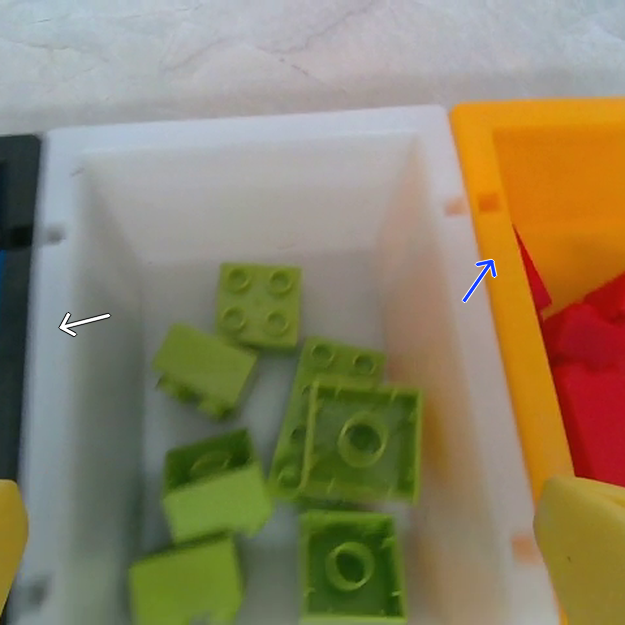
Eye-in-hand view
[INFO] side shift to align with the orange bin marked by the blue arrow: right: 2.3 in
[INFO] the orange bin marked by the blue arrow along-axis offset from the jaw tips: 2.4 in
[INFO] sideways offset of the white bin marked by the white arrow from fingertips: left: 2.2 in
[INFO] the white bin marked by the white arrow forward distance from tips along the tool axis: 1.9 in
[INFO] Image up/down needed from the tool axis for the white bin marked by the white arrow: up
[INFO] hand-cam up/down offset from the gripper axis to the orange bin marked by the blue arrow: up: 1.0 in
